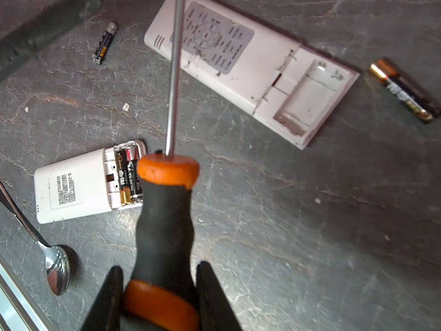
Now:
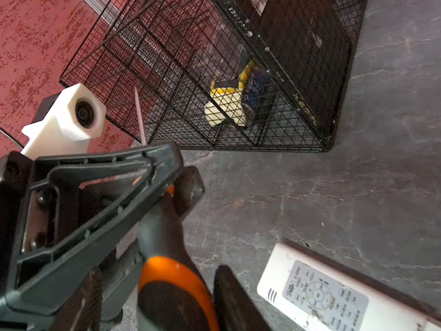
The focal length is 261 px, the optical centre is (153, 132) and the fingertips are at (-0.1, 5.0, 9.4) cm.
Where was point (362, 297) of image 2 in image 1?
[249, 32]
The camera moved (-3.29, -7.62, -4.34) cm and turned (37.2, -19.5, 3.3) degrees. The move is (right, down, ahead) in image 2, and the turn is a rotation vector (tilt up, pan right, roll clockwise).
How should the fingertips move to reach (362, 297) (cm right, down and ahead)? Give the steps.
In image 1: (249, 32)
Lens distortion: small, but non-square pixels can throw off triangulation
Estimated depth ~ 20.4 cm
Right of the camera ~ 16.4 cm
Down from the camera ~ 12.2 cm
From the fingertips = (right, down, depth) - fingertips = (16.4, 12.2, 20.4) - (-0.1, 5.0, 9.4) = (16.5, 7.2, 11.0) cm
Between the fingers? no
